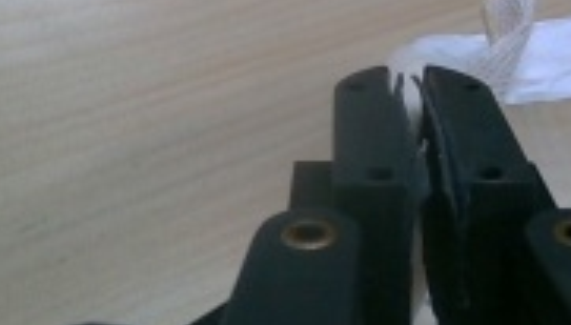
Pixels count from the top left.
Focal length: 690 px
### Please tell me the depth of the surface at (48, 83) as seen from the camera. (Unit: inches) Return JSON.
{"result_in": 7.3}

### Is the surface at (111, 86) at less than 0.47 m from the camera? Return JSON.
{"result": true}

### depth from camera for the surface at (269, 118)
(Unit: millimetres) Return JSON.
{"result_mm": 198}

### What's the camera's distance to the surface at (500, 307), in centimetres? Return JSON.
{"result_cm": 7.8}

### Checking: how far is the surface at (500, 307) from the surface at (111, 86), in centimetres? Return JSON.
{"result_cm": 13.9}

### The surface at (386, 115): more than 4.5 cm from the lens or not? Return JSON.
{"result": true}

